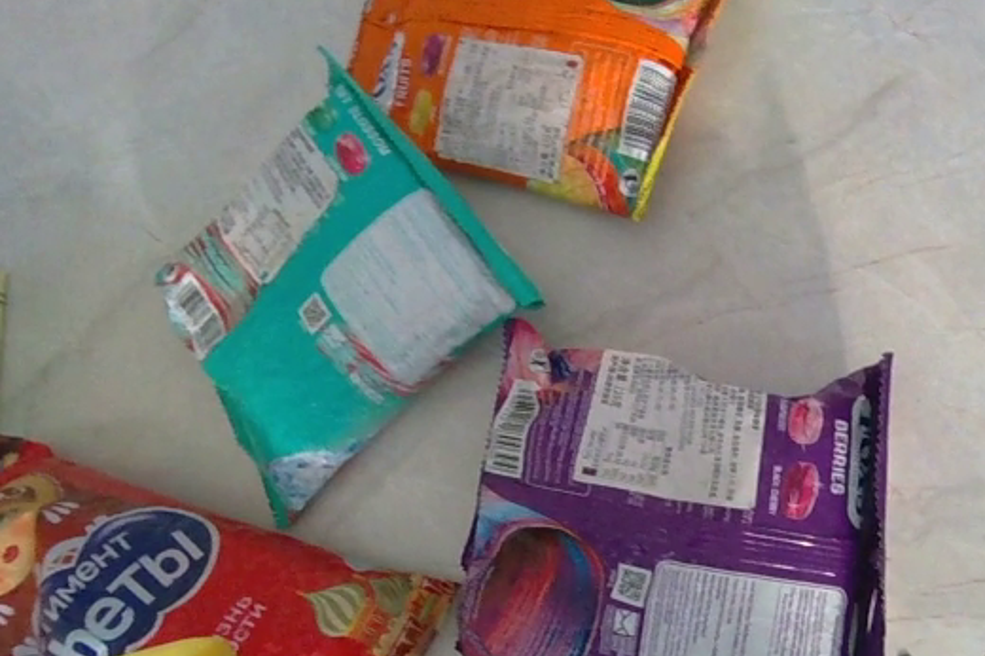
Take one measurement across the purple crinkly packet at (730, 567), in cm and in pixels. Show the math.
True span ≈ 14.0 cm
Opposite edges: (470, 541), (881, 582)
Apparent span = sqrt((881 - 470)^2 + (582 - 541)^2) = 413 px
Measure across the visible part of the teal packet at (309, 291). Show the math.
True span ≈ 11.2 cm
Opposite edges: (231, 201), (404, 402)
Apparent span = sqrt((404 - 231)^2 + (402 - 201)^2) = 265 px
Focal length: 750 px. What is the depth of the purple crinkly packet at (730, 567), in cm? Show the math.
Distance = focal length * true span / apparent span = 750 * 14.0 / 413 = 25.4 cm
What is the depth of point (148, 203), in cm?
37.5
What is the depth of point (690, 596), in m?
0.232
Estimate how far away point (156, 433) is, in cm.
34.7
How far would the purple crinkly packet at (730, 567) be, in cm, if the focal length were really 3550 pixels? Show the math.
Distance = focal length * true span / apparent span = 3550 * 14.0 / 413 = 120.3 cm
